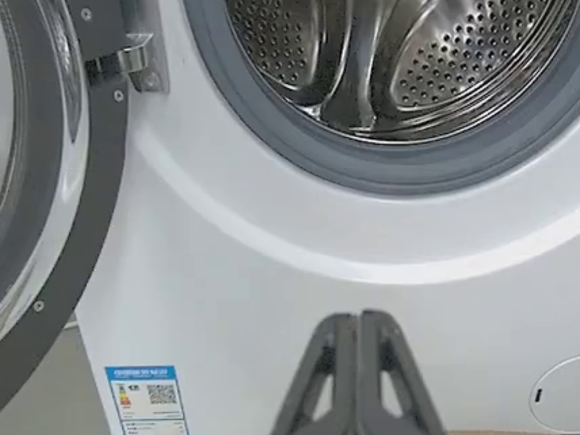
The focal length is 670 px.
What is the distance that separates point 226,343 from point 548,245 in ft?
1.006

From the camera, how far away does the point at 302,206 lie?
573 millimetres

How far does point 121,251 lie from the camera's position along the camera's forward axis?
23.03 inches

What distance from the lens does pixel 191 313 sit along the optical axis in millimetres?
611

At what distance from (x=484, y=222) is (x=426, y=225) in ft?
0.168

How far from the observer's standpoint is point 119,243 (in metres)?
0.581

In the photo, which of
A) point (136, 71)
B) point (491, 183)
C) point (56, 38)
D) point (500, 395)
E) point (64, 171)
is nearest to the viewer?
point (56, 38)

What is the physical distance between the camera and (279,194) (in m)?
0.571

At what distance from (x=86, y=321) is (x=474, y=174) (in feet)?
1.219

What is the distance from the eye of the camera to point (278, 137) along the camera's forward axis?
550mm

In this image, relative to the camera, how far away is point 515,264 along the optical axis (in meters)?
0.564

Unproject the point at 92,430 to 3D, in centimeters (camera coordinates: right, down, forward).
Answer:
(-22.7, 24.6, 77.1)

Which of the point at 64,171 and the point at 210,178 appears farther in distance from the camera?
the point at 210,178

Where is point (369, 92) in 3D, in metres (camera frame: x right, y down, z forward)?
(0.105, -0.165, 0.900)

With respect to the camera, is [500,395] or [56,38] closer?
[56,38]

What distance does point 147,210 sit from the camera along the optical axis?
1.850ft

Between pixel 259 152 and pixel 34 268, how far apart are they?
0.232m

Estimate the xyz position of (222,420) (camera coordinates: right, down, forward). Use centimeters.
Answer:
(-7.0, 20.9, 67.3)

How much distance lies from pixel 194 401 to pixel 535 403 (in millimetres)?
347

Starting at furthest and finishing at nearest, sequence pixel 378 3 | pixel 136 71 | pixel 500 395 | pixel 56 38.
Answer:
pixel 378 3, pixel 500 395, pixel 136 71, pixel 56 38

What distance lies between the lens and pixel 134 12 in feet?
1.657

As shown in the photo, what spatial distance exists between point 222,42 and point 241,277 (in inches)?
7.68

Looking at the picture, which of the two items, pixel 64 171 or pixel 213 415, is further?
pixel 213 415
